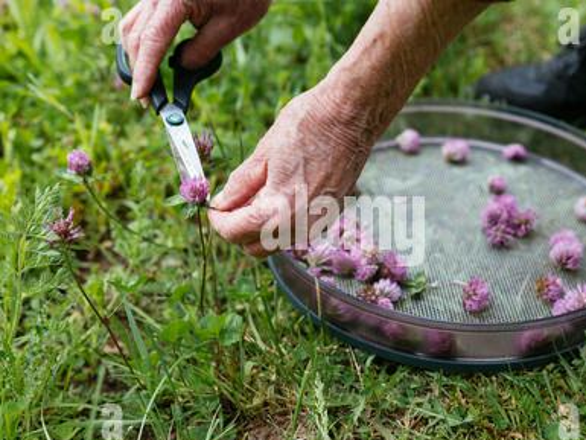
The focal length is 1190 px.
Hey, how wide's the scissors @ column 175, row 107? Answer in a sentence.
From the image, the width of the scissors @ column 175, row 107 is estimated at 6.3 centimeters.

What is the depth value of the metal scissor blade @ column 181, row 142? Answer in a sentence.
The metal scissor blade @ column 181, row 142 lies at roughly 98.3 centimeters from the camera.

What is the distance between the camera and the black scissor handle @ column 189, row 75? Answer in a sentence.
The depth of the black scissor handle @ column 189, row 75 is 105.3 centimeters.

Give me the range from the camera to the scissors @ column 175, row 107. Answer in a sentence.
The estimated depth of the scissors @ column 175, row 107 from the camera is 101.1 centimeters.

